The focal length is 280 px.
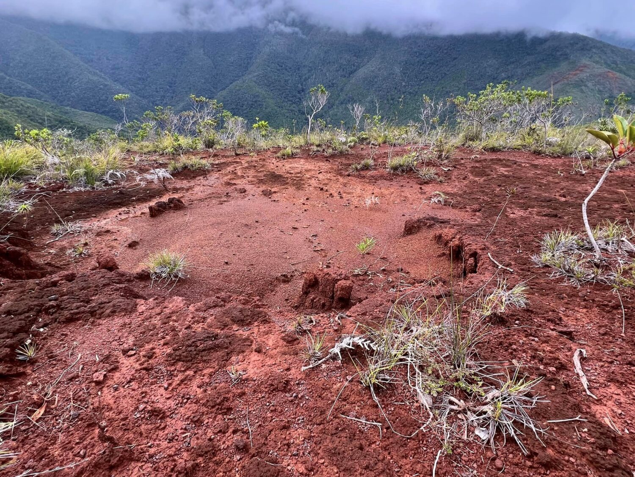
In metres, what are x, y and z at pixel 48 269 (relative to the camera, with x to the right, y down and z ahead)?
(-2.43, 0.28, 2.55)

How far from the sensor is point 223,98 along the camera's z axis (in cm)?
5328

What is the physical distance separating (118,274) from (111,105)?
222 feet

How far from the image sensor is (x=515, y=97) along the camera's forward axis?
30.0 ft

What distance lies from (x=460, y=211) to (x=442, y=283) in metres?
2.02

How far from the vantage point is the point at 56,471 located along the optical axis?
1.02 m

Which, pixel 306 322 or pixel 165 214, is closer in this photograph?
pixel 306 322

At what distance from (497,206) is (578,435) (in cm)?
337

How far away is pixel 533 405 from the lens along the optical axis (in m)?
1.19

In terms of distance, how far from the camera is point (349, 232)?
12.2ft

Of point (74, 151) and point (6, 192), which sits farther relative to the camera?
point (74, 151)

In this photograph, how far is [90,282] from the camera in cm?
220

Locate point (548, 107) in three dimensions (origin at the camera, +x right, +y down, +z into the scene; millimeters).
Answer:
(9607, -5452, 11734)

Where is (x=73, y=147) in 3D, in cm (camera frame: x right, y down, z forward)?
(-577, -214, 666)

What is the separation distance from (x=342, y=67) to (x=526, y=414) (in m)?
77.3

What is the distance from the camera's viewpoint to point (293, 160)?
744 cm

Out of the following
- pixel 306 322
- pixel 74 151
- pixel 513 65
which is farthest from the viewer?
pixel 513 65

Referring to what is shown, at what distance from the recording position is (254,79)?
193ft

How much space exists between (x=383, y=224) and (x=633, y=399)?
113 inches

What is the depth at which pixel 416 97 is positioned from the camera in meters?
45.4

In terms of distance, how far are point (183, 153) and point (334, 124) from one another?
38.9 metres

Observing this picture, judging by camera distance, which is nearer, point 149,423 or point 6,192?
point 149,423

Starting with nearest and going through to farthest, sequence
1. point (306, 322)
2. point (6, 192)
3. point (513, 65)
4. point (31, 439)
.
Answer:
1. point (31, 439)
2. point (306, 322)
3. point (6, 192)
4. point (513, 65)
